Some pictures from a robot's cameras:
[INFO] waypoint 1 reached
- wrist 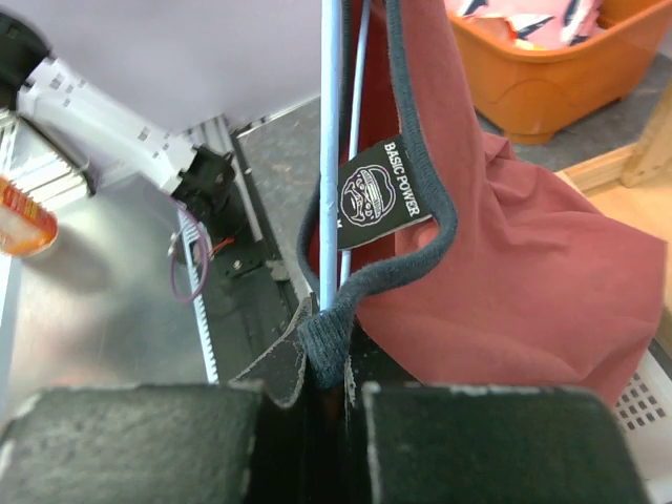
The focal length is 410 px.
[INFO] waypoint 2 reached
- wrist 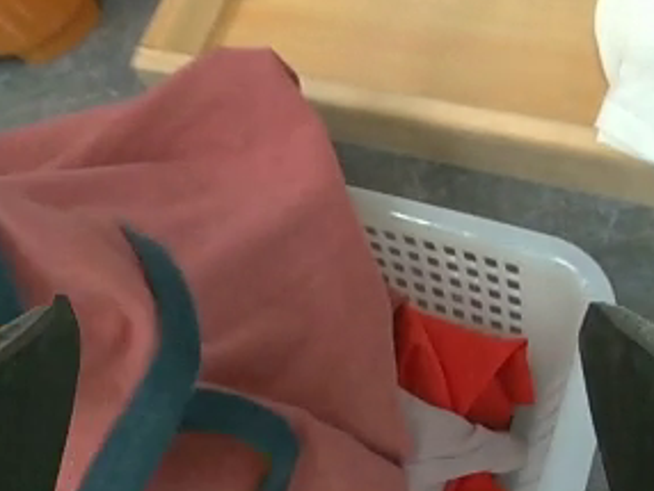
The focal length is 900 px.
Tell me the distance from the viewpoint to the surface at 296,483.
353 mm
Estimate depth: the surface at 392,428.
399 mm
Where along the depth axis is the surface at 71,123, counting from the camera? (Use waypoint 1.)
483 mm
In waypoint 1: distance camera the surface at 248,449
36 mm
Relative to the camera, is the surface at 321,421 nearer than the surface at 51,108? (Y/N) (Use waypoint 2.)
Y
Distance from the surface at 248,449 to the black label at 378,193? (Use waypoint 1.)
135 mm
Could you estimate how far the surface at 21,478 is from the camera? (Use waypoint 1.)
30 mm
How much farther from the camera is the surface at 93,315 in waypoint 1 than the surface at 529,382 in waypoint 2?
193 mm
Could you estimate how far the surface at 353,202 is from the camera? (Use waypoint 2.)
436 mm
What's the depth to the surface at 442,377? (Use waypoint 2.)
442 mm
